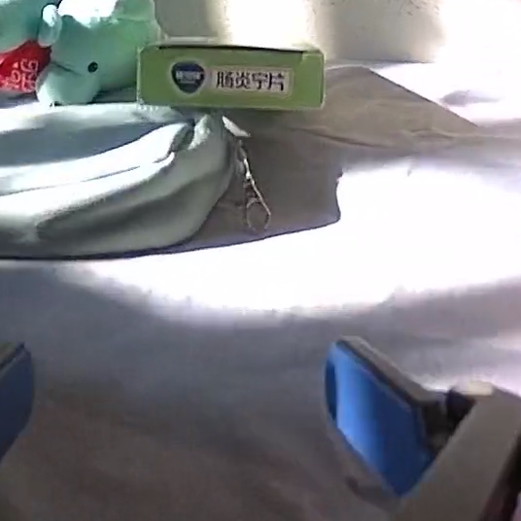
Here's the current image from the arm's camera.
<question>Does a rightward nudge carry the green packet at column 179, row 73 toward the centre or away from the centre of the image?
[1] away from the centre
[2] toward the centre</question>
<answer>2</answer>
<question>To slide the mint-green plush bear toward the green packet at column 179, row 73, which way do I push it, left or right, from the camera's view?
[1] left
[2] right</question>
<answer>2</answer>
